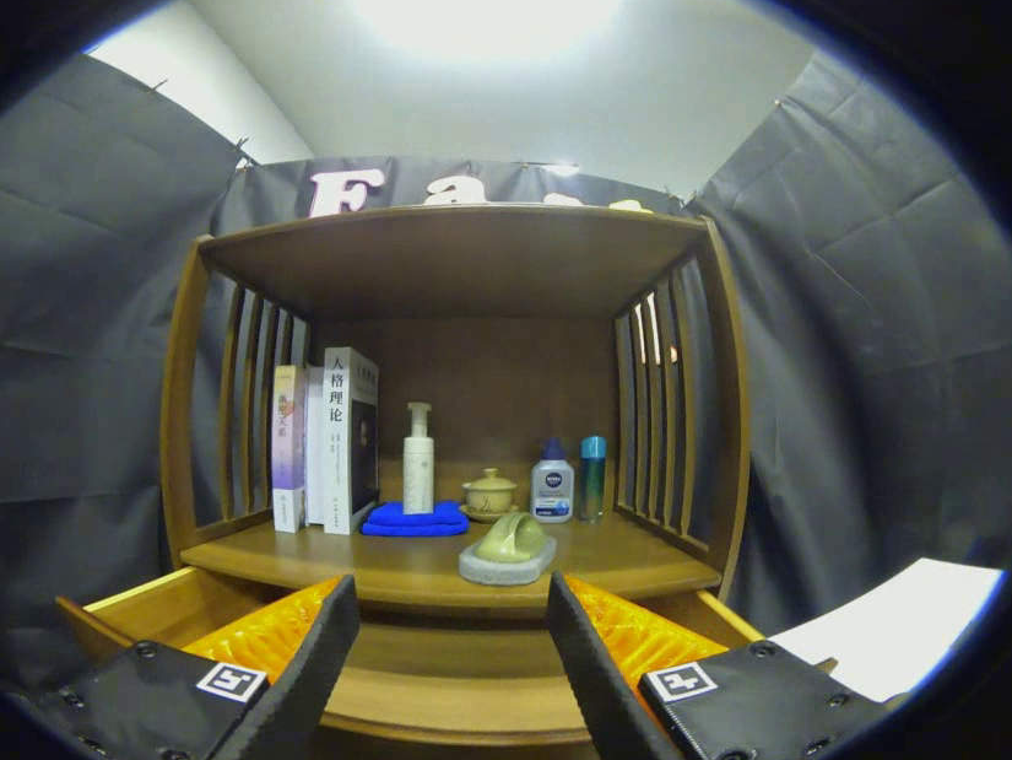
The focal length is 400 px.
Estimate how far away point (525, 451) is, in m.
0.65
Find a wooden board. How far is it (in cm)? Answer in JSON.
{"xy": [432, 262], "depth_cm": 43.4}
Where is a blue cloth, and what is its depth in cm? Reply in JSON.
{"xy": [388, 522], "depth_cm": 48.3}
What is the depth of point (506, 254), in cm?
41.5
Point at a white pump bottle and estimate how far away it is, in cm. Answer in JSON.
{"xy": [416, 446], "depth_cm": 55.2}
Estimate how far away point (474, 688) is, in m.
0.29
